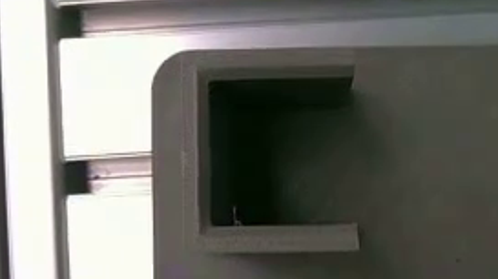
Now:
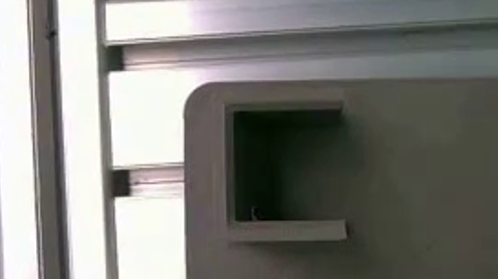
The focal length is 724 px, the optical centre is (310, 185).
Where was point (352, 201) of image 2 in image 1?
[365, 201]
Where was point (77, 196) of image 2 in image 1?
[20, 193]
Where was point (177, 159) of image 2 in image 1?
[146, 147]
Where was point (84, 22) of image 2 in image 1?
out of view
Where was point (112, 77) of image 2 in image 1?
[64, 45]
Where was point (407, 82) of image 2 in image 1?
[432, 51]
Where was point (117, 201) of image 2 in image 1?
[70, 200]
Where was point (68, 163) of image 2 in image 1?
[9, 152]
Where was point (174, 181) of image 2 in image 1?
[142, 175]
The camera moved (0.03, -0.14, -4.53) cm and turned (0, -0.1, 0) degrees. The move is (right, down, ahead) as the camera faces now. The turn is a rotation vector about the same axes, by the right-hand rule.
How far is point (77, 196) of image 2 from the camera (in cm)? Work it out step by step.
Match in image 1: (20, 193)
Lens distortion: small
Without the rotation = (20, 193) rotated by (0, 0.1, 0) degrees = (21, 193)
Disparity in x = 21 - 77 = -56 px
Pixels from centre = 21 - 310 = -289 px
Depth = (focal length * move right - pixels from centre * move ahead) / disparity = (724 * 0.03 - (-289) * (-4.53)) / (-56) = (21.72 - 1309.17) / (-56) = -1287.45 / (-56) = 23.0 cm
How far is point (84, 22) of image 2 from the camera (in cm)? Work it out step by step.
Match in image 1: out of view, so can't triangulate
Estimated depth: about 23.0 cm
